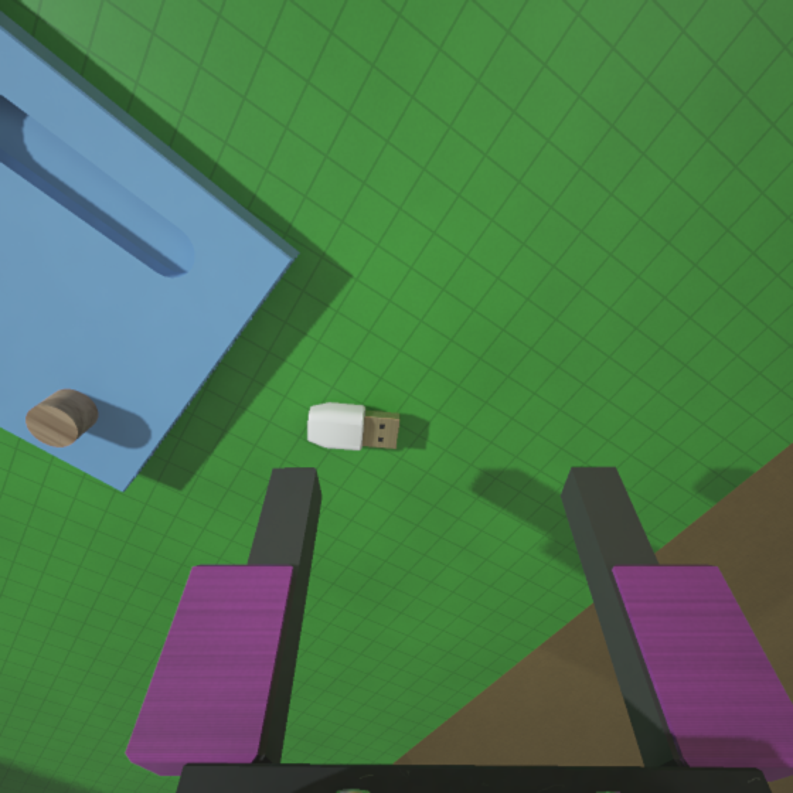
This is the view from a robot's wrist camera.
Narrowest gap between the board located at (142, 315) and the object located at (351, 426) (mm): 32
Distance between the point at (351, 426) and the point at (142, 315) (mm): 70
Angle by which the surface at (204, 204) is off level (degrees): 0
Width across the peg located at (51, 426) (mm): 15
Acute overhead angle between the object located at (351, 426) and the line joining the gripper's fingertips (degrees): 7
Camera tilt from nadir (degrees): 27
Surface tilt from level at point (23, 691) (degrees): 0
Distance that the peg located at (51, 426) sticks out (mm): 11
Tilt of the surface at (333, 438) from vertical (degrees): 89
